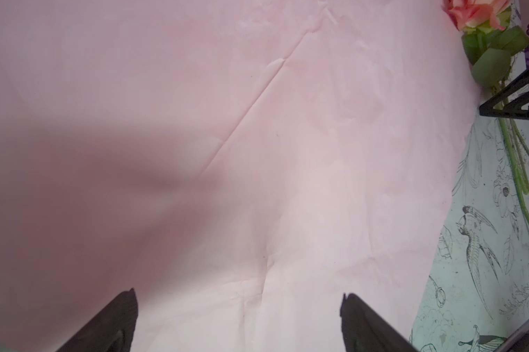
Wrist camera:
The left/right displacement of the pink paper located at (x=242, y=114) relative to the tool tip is five millimetres right.
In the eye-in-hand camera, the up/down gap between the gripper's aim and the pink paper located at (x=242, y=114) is forty-eight millimetres up.
